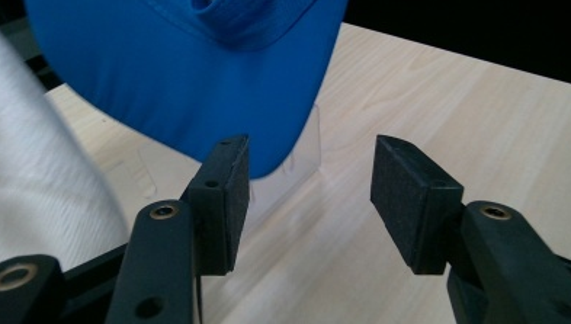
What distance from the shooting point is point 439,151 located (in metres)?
0.26

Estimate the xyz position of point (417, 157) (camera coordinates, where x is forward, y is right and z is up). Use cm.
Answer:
(9.1, 3.9, 0.1)

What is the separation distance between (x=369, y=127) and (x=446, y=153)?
0.07m

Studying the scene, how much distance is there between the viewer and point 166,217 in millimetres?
71

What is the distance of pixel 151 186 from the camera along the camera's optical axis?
25.9cm

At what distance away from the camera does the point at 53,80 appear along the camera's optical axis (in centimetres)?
160.7

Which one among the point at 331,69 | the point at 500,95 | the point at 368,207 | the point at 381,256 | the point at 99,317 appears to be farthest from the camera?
the point at 331,69

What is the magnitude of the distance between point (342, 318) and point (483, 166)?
16.6 centimetres

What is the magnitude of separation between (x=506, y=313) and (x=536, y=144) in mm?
272

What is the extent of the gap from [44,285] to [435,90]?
1.121ft

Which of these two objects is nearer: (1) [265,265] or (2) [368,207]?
(1) [265,265]

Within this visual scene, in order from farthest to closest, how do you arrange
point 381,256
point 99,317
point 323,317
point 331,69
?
1. point 331,69
2. point 381,256
3. point 323,317
4. point 99,317

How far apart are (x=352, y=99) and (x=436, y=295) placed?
200 mm

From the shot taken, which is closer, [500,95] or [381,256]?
[381,256]

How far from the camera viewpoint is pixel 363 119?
0.30 metres

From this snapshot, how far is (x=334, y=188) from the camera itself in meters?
0.25

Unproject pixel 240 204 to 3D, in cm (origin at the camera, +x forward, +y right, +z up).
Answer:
(9.5, -1.4, -1.3)

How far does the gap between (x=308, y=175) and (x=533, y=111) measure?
22.0cm

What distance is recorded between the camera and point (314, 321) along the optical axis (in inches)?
7.40

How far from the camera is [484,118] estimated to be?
28.5cm

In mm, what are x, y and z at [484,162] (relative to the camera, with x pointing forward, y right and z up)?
(252, 162, 0)

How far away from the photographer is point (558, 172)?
23.7 centimetres

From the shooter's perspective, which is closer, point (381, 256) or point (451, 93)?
point (381, 256)
